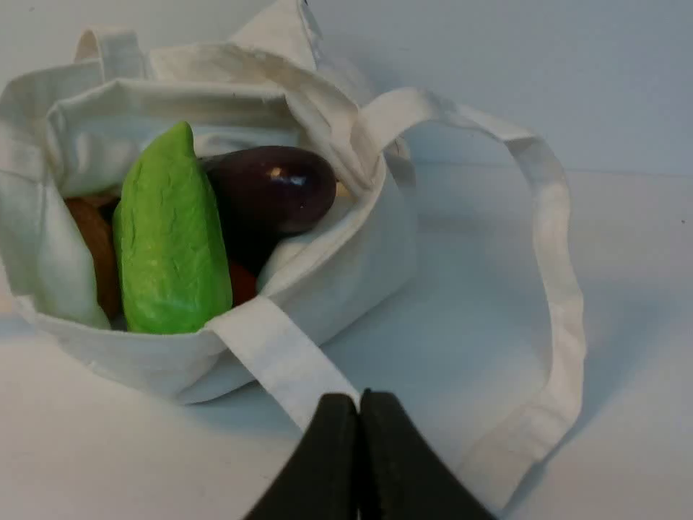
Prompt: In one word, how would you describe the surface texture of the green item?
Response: Bumpy

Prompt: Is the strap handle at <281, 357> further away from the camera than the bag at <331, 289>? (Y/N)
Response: N.

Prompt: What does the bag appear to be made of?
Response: The bag appears to be made of woven fabric, such as canvas or cotton.

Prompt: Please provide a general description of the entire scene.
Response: An open, off-white bag rests on a pale surface with several produce-like items inside, including a bright green one and a glossy dark purple one. One of its straps loops out to the right across the surface. The dark tips of a gripper are visible at the bottom of the view.

